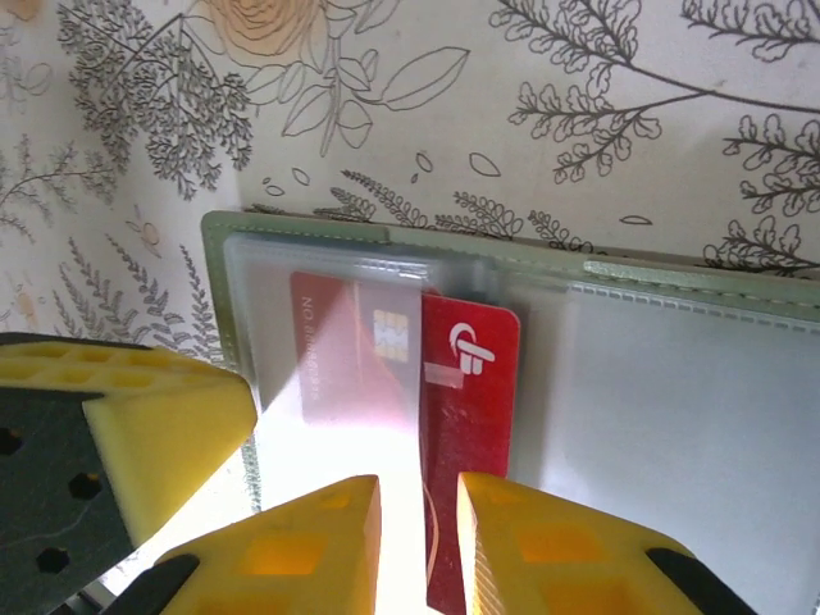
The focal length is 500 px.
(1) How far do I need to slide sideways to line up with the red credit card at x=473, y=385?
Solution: 11mm to the right.
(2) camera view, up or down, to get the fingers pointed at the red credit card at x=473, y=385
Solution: Up.
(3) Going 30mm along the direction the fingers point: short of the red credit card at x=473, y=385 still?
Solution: No.
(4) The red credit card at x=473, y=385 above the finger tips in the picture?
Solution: Yes.
